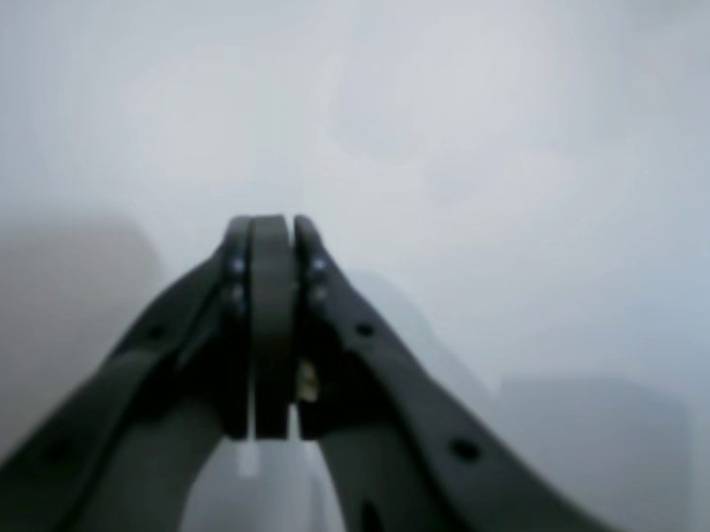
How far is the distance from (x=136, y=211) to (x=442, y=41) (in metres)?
0.099

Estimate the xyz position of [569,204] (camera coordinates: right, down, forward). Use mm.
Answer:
(54, -16, 146)

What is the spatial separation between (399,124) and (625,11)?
0.061 metres

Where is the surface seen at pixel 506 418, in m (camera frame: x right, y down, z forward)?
(0.039, 0.040, 0.145)

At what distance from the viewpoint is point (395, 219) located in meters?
0.148

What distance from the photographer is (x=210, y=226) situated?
0.149 meters

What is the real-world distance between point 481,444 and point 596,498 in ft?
0.317

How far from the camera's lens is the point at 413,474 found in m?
0.063

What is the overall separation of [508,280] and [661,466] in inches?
2.35

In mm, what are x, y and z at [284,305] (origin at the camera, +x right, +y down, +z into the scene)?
(-13, 7, 93)

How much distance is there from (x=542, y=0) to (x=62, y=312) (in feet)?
0.532

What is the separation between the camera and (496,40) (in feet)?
0.484

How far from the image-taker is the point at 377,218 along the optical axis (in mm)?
148

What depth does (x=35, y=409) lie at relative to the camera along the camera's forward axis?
0.152m

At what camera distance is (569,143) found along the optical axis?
147mm

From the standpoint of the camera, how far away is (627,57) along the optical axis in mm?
147

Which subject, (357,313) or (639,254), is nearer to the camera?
(357,313)

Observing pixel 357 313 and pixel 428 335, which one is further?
pixel 428 335

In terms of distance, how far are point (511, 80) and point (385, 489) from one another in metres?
0.115

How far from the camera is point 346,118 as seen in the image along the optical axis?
14.8cm
